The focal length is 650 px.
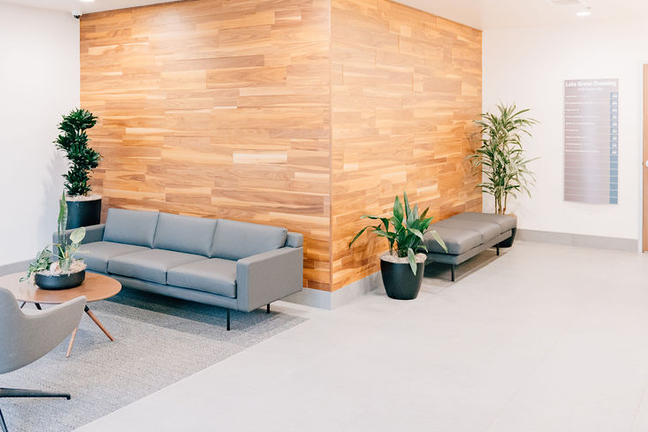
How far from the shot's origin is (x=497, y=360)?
182 inches

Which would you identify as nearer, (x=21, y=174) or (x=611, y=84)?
(x=21, y=174)

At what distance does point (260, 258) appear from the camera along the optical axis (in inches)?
204

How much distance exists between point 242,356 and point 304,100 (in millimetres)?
2331

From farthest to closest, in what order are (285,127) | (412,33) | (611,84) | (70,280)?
1. (611,84)
2. (412,33)
3. (285,127)
4. (70,280)

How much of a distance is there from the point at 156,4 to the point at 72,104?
164cm

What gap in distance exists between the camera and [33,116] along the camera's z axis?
6.95 meters

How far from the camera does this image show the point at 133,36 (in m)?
6.83

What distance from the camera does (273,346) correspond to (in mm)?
4851

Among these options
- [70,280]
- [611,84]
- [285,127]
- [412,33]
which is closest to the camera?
[70,280]

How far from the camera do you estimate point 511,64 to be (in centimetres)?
893

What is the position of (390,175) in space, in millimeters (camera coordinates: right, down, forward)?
(669, -418, 6703)

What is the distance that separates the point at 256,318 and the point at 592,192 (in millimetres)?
5213

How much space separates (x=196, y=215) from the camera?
6559 mm

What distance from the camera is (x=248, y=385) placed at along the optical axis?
413cm

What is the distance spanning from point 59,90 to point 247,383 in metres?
4.64

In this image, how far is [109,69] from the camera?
7.10m

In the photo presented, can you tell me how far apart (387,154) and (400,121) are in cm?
47

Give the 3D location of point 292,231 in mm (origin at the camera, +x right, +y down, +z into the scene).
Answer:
(-290, 145, 5956)

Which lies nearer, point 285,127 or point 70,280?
point 70,280

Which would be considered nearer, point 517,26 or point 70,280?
point 70,280

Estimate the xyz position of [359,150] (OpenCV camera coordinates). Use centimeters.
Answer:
(33, -61, 611)

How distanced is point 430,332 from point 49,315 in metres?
2.93
